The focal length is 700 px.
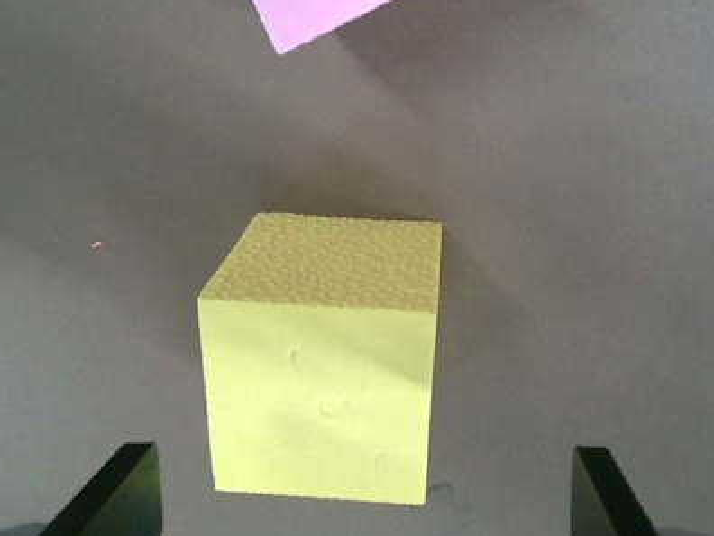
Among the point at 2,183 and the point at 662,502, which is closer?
the point at 2,183

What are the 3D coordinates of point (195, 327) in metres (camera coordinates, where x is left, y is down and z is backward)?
(0.057, 0.021, -0.255)

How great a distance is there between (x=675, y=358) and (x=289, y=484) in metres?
0.14

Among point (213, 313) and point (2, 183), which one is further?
point (2, 183)

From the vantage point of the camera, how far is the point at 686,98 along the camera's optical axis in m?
0.20

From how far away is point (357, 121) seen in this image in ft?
0.70

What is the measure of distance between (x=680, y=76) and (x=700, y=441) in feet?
0.44

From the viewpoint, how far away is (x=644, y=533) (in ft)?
0.38

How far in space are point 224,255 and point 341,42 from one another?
82 millimetres

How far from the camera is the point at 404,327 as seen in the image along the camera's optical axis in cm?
17.8

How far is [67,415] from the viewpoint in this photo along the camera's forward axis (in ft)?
0.92

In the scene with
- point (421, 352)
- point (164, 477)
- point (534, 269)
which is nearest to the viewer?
point (421, 352)

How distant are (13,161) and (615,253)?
0.655ft

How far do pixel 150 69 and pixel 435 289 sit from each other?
0.365 feet

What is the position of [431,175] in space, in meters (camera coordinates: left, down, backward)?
(-0.024, -0.029, -0.219)

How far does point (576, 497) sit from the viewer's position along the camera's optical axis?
0.15 m

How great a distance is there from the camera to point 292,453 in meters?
0.20

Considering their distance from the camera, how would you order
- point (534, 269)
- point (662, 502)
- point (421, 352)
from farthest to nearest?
point (662, 502) > point (534, 269) > point (421, 352)

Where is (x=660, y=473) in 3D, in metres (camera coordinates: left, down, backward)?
(-0.113, 0.076, -0.257)

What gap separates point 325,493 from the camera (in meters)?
0.20

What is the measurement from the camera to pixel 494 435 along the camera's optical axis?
0.26 m

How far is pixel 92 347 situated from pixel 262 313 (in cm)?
11.1

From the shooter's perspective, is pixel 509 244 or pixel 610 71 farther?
pixel 509 244
